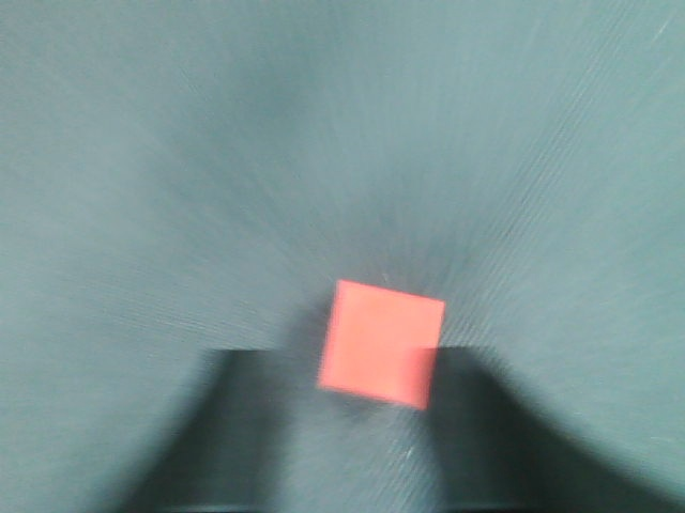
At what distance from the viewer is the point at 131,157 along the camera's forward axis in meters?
0.222

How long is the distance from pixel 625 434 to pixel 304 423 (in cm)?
12.4

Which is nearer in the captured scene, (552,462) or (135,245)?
(552,462)

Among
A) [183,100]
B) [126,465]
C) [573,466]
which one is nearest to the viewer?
[573,466]

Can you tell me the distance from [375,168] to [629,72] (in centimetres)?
11.9

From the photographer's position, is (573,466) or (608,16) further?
(608,16)

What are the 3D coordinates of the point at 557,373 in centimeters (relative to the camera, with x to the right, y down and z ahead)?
(8.4, 5.3, 21.0)

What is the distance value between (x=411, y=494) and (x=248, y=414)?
127 millimetres

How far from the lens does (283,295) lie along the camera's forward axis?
0.213 metres

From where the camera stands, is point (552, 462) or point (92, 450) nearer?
point (552, 462)

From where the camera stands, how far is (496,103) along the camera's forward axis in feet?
0.749

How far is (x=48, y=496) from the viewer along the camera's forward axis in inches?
7.89

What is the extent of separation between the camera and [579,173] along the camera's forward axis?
0.734 feet

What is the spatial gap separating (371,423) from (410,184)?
0.320 feet

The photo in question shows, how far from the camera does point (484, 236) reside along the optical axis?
0.717ft

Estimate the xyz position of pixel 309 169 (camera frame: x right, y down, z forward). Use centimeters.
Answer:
(-1.4, -2.9, 22.2)

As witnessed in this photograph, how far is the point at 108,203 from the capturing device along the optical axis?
0.717 feet

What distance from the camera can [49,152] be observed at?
222mm

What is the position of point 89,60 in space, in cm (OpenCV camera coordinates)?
(-10.8, -7.7, 22.8)

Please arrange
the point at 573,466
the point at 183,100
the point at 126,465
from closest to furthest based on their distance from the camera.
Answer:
the point at 573,466, the point at 126,465, the point at 183,100

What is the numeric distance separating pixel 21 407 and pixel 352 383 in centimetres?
13.1

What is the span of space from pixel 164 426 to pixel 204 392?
0.118 meters

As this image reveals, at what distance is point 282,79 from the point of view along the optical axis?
0.228m
